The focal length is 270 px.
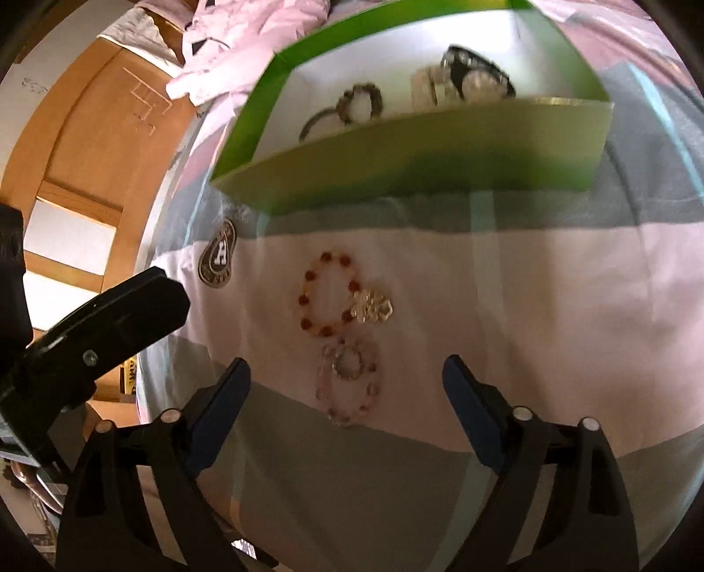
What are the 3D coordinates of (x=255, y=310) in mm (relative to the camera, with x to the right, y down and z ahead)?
(-83, 21, 231)

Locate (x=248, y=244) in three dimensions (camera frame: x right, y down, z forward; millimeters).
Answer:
(-102, -43, 261)

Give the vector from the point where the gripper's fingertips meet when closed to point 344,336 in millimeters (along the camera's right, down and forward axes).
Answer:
(-3, -3, 48)

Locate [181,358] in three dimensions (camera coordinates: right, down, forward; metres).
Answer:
(-0.215, 0.092, 0.294)

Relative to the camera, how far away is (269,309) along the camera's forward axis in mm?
222

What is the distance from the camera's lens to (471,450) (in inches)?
4.64

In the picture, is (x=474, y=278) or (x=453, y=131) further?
(x=474, y=278)

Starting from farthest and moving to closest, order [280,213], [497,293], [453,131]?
[280,213] > [497,293] > [453,131]

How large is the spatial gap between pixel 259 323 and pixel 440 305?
0.496ft

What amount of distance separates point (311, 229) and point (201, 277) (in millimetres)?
176

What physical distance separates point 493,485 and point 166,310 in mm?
177

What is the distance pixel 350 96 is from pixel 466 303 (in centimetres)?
23.4

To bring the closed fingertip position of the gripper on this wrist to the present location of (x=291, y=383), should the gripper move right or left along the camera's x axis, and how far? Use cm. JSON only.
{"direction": "left", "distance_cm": 4.3}

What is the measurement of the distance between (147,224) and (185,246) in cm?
24.0

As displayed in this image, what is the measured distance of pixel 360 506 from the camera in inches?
5.47

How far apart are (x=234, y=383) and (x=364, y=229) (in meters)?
0.135

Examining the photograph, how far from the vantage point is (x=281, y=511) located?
167 mm

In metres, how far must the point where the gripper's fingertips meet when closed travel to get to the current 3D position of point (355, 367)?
0.042

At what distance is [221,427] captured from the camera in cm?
8.0

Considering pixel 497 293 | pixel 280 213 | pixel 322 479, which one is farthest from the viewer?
pixel 280 213

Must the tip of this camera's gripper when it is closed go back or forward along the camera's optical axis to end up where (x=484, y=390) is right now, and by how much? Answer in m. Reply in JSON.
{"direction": "back", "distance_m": 0.047}

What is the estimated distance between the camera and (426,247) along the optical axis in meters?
0.161

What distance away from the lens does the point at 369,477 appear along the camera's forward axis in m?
0.143

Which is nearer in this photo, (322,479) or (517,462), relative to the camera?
(517,462)

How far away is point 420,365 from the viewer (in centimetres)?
14.7

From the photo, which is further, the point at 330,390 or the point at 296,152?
the point at 330,390

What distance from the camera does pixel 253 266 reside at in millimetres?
247
